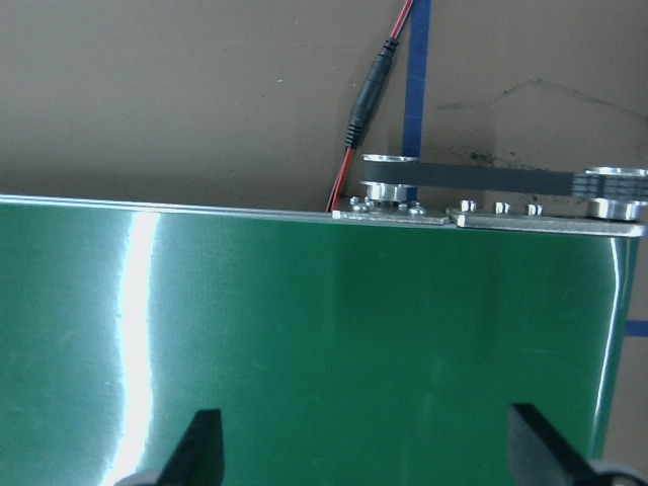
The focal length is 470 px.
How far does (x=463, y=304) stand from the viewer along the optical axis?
7.96 inches

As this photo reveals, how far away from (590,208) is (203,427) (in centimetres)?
17.4

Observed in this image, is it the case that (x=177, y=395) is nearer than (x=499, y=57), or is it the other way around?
(x=177, y=395)

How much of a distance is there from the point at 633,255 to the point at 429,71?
13.2 cm

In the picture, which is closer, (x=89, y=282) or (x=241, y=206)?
(x=89, y=282)

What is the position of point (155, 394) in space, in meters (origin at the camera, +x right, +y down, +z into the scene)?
(-0.079, 0.070, 0.214)

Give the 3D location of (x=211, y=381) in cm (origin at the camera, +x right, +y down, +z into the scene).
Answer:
(-5.3, 6.3, 21.2)

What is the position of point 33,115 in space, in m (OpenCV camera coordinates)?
(-0.164, -0.070, 0.259)

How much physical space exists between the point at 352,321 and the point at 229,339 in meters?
0.06

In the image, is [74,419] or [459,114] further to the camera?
[459,114]

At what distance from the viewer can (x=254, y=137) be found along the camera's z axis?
258mm

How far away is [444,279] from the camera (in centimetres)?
20.0

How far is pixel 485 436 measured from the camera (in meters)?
0.21

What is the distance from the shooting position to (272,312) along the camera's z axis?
0.21m

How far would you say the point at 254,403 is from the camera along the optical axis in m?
0.21

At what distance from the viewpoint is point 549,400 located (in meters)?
0.21

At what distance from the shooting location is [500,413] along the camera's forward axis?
21.0cm

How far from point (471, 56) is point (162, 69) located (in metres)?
0.17

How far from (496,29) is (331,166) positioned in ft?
0.36

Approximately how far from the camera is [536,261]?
19.8 centimetres
